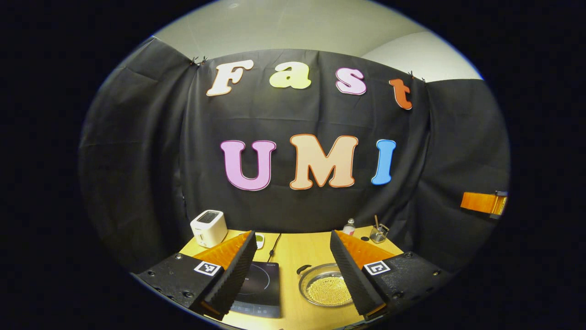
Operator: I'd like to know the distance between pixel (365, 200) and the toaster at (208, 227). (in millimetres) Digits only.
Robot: 825
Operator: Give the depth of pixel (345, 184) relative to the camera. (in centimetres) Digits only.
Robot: 70.7
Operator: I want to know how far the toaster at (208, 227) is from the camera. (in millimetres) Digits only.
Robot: 542
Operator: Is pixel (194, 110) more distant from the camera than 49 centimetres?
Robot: Yes.
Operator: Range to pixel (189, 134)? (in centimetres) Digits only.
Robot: 67.5
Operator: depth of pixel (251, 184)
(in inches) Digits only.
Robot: 28.0
